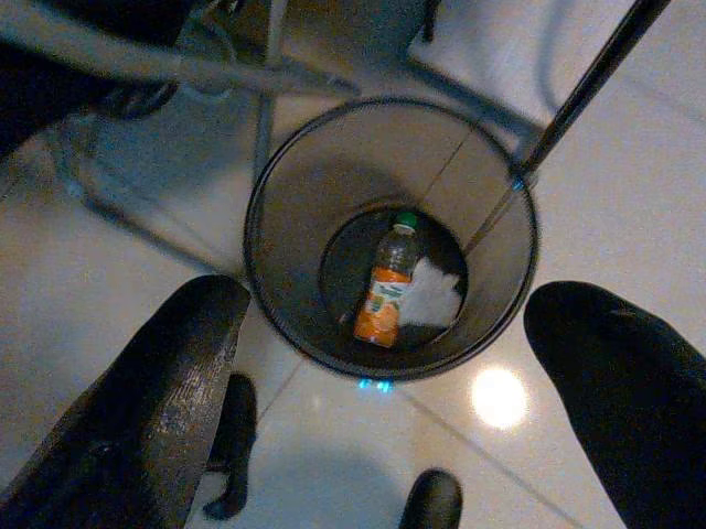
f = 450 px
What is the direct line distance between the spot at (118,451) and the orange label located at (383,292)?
19.9 inches
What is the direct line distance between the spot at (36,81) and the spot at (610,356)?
10.7 inches
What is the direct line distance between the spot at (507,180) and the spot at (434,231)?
7.0 inches
